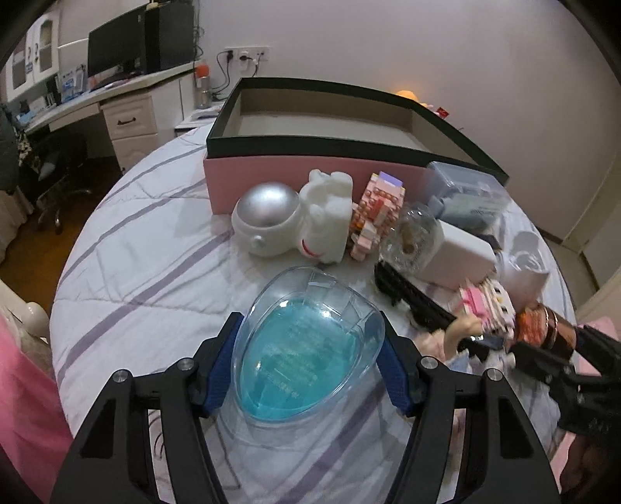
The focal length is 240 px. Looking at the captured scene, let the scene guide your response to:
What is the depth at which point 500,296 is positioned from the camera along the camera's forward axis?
11.8 cm

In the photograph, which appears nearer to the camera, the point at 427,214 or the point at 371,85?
the point at 427,214

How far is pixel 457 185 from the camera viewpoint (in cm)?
13.5

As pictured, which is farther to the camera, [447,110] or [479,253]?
[447,110]

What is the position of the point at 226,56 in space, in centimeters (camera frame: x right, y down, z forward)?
(-42.0, -107.5, 90.6)

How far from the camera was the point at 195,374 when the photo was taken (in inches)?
2.69

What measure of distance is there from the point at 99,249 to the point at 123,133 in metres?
1.049

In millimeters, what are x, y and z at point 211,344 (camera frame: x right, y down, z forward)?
(-36, 35, 84)

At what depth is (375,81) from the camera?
100.3 cm

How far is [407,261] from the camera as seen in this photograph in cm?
13.5

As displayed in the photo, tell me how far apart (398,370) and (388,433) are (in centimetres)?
4.5

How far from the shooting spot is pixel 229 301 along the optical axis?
122 mm

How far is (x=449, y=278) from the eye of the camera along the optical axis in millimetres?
137

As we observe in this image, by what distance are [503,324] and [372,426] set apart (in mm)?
99

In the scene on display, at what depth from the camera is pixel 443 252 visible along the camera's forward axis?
0.128 m

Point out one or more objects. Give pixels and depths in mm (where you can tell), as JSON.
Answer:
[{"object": "clear egg-shaped shell", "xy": [311, 344]}, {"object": "pink box", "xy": [259, 169], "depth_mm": 143}, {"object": "striped bedcover", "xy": [148, 271], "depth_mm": 124}]

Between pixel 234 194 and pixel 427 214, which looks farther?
pixel 234 194

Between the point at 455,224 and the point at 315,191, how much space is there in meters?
0.123
